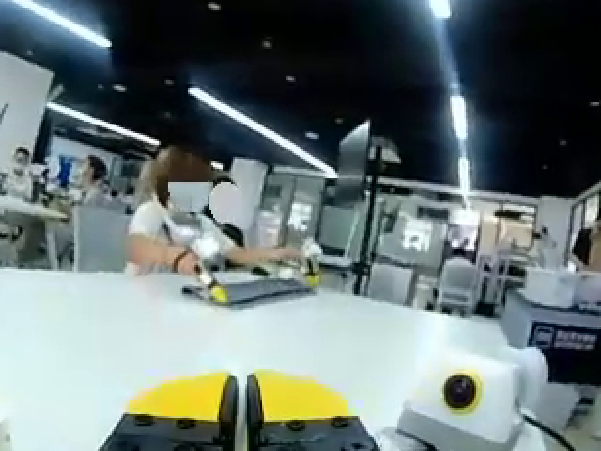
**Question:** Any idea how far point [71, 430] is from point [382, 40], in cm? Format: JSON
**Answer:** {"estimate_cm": 342.7}

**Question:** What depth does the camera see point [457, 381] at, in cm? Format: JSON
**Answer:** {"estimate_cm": 23.2}

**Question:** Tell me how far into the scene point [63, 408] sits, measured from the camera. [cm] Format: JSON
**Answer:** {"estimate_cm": 37.4}

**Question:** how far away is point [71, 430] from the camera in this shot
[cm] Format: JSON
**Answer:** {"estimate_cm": 34.1}

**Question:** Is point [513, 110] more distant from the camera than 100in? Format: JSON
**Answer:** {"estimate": true}

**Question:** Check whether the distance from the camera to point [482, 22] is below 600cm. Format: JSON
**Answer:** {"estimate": true}

